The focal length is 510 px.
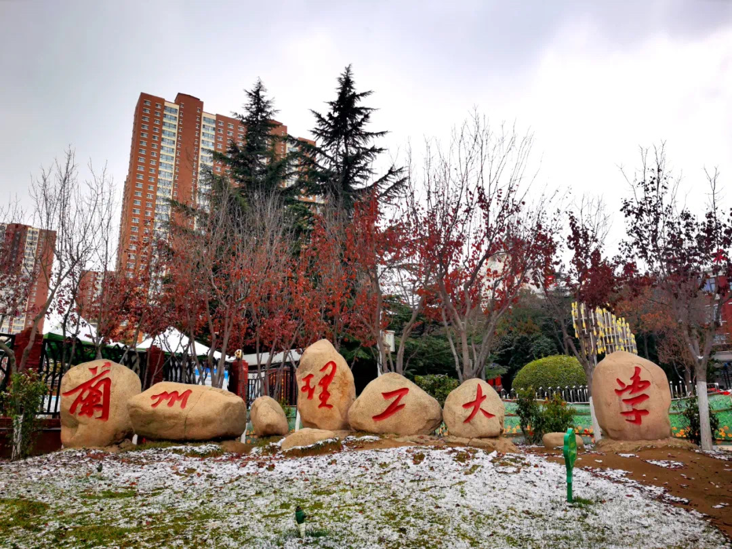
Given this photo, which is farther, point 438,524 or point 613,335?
point 613,335

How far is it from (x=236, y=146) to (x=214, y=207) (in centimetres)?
513

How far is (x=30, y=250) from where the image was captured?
1258 cm

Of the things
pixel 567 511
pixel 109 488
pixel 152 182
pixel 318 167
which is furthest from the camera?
pixel 152 182

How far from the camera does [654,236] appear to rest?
370 inches

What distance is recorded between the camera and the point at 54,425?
9633 mm

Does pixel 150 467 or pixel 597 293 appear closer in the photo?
pixel 150 467

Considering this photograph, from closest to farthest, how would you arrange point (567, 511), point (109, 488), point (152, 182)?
point (567, 511) → point (109, 488) → point (152, 182)

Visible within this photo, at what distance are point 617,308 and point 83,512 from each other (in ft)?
44.2

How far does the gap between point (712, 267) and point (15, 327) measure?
119 feet

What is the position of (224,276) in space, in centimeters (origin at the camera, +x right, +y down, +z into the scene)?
(-366, 6, 1317)

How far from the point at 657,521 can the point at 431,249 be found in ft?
17.9

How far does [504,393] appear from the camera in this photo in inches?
897

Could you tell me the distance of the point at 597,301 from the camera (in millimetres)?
10016

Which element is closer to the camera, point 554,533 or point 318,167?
point 554,533

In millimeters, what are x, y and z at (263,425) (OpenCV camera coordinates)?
(-1827, 2701, 9164)

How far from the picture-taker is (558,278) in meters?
18.3

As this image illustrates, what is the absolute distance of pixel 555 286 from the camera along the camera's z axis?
18281 mm

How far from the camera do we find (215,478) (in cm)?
648

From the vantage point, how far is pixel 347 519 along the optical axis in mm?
4535

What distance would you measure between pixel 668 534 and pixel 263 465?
196 inches

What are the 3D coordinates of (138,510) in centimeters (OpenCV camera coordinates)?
(-218, 227, 491)

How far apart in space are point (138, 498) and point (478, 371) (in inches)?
240
